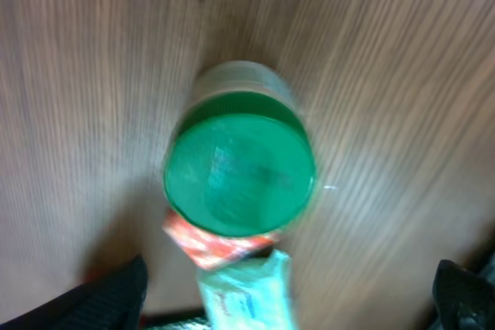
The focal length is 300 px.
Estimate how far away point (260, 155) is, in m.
0.12
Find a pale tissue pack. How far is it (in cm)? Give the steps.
Location: (243, 289)
Endpoints: (204, 299), (287, 289)
Apparent size = √((287 − 204)² + (299 − 289)²) = 84 px
Physical size ≈ 7.4 cm
Distance from the camera = focal length × physical size ÷ apparent size = 300 × 7.4 ÷ 84 = 26.4 cm
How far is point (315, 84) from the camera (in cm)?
19.4
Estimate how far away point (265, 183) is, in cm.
12.1
